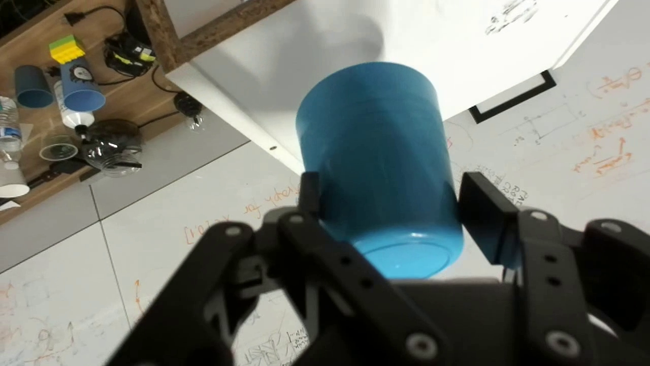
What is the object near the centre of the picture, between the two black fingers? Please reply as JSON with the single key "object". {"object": "blue cup"}
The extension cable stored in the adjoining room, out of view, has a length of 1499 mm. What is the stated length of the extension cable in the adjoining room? 1499 mm
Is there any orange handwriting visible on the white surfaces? Yes, there is.
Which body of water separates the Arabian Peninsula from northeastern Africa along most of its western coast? The Red Sea separates the Arabian Peninsula from northeastern Africa.
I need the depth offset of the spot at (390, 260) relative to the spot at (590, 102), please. -100.9 cm
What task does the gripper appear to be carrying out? Holding or moving a blue cup
